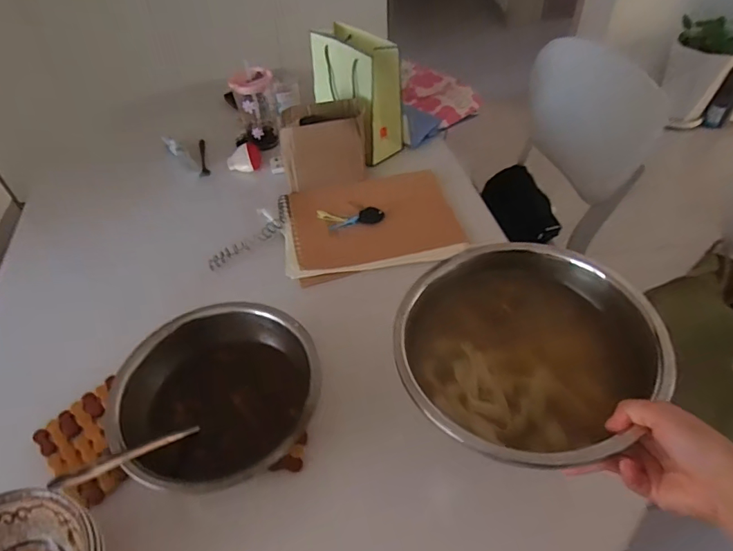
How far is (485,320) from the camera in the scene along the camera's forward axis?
0.546 m

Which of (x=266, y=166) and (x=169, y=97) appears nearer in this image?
(x=266, y=166)

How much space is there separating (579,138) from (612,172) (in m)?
0.125

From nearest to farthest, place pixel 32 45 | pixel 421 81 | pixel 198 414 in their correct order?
pixel 198 414, pixel 421 81, pixel 32 45

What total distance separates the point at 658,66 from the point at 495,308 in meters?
2.366

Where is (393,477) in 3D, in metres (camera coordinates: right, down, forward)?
(0.037, 0.278, 0.671)

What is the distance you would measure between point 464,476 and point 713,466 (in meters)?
0.360

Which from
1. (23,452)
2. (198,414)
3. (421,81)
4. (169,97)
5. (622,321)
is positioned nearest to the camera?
(622,321)

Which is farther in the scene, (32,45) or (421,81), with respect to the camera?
(32,45)

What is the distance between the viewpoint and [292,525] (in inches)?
24.99

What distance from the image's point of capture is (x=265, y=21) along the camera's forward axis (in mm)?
1705

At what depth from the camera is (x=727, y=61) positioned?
2150 millimetres

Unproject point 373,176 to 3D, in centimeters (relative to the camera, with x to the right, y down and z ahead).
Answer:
(1.4, -19.6, 97.0)

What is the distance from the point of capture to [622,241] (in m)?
2.215

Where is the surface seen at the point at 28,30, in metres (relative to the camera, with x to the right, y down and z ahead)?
(-1.267, -0.917, 1.821)

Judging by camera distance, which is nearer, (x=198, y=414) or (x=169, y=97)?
(x=198, y=414)

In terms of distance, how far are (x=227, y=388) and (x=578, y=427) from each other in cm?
39.7

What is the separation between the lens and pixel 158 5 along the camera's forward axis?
1632mm

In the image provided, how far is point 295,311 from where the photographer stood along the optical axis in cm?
73.9

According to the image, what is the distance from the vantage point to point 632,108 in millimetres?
960

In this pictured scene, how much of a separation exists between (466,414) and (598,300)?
0.188 metres

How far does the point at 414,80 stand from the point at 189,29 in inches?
36.63

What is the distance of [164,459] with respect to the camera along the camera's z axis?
0.554m
